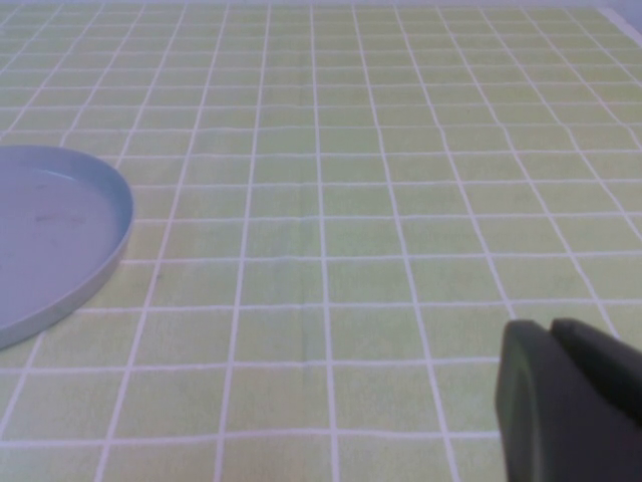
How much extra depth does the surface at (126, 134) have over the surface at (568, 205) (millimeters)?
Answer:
70
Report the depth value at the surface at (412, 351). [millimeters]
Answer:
319
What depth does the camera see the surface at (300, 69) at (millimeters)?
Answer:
599
